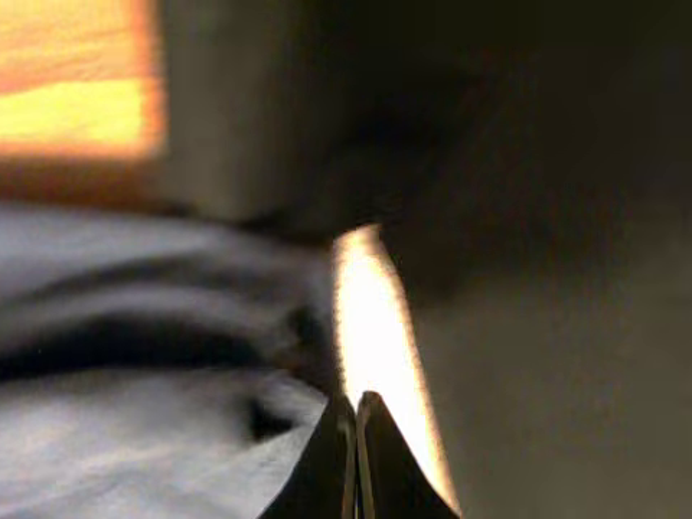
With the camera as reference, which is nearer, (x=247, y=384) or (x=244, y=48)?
(x=244, y=48)

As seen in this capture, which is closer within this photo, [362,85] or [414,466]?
[414,466]

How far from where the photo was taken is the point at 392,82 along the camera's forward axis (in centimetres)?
10.8

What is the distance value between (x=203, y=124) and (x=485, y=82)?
67 mm

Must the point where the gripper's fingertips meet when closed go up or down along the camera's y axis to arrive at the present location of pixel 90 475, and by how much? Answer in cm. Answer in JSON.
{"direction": "down", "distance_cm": 2.9}

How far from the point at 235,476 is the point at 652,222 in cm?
13.0

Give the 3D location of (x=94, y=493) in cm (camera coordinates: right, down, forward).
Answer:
(-7.5, 7.0, 14.1)

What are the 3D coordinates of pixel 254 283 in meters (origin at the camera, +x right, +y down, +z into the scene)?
(-0.024, 0.006, 0.122)

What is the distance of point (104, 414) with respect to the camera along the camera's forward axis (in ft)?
0.423

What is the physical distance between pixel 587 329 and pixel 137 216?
0.121 m

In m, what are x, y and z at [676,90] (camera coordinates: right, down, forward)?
(0.073, -0.037, 0.101)

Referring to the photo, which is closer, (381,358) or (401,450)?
(401,450)

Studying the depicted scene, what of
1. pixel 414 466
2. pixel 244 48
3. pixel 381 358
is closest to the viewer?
pixel 414 466

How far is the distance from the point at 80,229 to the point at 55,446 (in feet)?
0.203

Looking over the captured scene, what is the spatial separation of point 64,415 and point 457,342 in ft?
0.359

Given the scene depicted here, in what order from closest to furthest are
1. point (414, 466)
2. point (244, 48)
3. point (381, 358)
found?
1. point (414, 466)
2. point (244, 48)
3. point (381, 358)

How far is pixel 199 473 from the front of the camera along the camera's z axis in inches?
5.34

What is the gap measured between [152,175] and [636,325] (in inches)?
5.12

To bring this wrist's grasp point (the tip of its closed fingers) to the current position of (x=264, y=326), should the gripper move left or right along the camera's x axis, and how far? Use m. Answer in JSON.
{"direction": "left", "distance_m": 0.023}

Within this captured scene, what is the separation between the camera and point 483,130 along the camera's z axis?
0.109 m

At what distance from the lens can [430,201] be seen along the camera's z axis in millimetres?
117

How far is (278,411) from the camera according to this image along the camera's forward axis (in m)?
0.130

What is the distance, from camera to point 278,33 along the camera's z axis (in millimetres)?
105

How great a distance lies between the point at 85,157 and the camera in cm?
11.8

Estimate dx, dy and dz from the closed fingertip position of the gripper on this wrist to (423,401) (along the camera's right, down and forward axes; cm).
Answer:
(2.1, 0.5, 3.6)

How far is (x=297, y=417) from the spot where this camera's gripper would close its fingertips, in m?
0.038

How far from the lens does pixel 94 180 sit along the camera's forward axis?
12.0 cm
